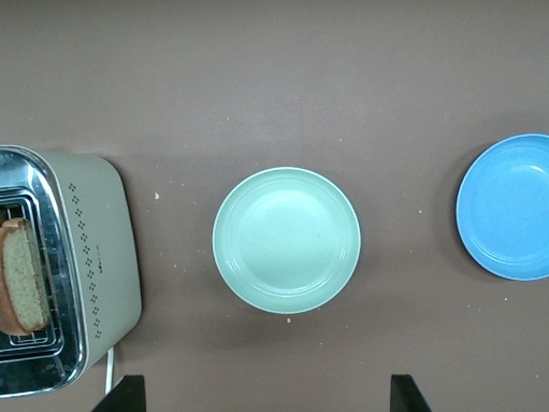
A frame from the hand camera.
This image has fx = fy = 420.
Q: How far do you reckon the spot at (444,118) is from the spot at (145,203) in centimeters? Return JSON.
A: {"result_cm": 43}
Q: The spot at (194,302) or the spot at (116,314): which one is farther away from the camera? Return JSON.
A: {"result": "spot at (194,302)"}
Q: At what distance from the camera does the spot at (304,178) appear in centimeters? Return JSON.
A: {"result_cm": 56}
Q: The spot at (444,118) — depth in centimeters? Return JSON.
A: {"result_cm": 56}
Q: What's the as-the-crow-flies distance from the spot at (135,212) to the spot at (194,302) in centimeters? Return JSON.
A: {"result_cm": 15}
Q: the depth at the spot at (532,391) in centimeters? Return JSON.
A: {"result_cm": 58}
